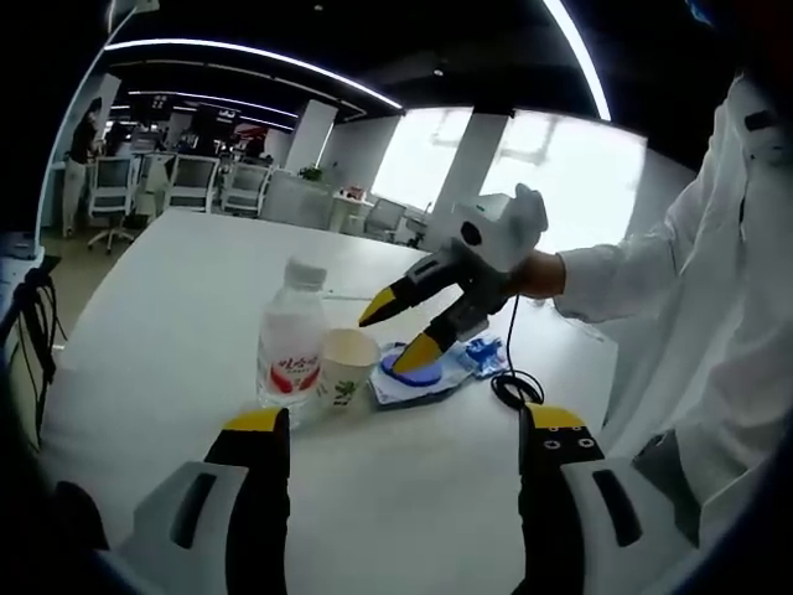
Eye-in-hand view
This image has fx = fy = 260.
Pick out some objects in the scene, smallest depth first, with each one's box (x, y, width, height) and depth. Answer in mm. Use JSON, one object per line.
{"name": "clear plastic water bottle", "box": [258, 258, 69, 170], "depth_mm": 183}
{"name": "paper cup", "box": [317, 328, 63, 81], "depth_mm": 270}
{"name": "blue and white packet", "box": [369, 333, 138, 77], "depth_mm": 502}
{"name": "office chair", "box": [222, 162, 48, 55], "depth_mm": 2360}
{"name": "office chair", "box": [361, 197, 45, 46], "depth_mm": 3250}
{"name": "green potted plant", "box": [299, 166, 24, 16], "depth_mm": 3350}

